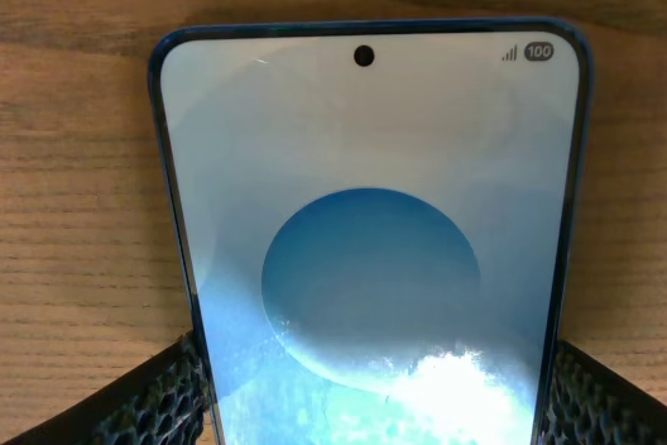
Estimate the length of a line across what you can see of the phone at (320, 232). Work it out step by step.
Real size ≈ 7.6 cm
Opposite edges: (176, 233), (568, 231)
Size in the image = √((568 - 176)² + (233 - 231)²) = 392 px
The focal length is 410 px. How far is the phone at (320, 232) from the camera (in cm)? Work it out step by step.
Distance = focal length × real size / size in the image = 410 × 7.6 / 392 = 7.9 cm
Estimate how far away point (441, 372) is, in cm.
8.7
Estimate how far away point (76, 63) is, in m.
0.08
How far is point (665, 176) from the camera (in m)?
0.08
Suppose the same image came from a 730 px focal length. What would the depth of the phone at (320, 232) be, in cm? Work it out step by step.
Distance = focal length × real size / size in the image = 730 × 7.6 / 392 = 14.2 cm
